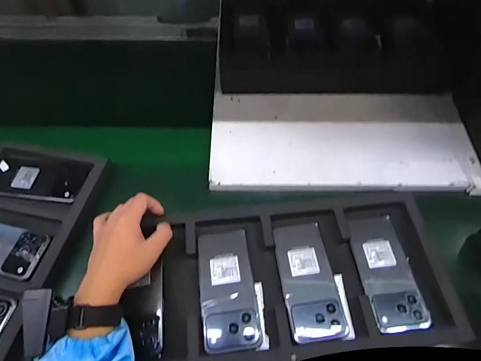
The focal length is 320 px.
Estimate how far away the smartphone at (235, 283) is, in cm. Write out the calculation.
Edge pixels: (219, 233), (235, 351)
Physical span parallel to the image plane ≈ 16.4 cm
Apparent span = √((235 - 219)² + (351 - 233)²) = 119 px
Depth = focal length × physical span / apparent span = 320 × 16.4 / 119 = 44.1 cm
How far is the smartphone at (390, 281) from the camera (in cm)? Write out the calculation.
Edge pixels: (366, 218), (408, 330)
Physical span parallel to the image plane ≈ 16.8 cm
Apparent span = √((408 - 366)² + (330 - 218)²) = 120 px
Depth = focal length × physical span / apparent span = 320 × 16.8 / 120 = 44.8 cm
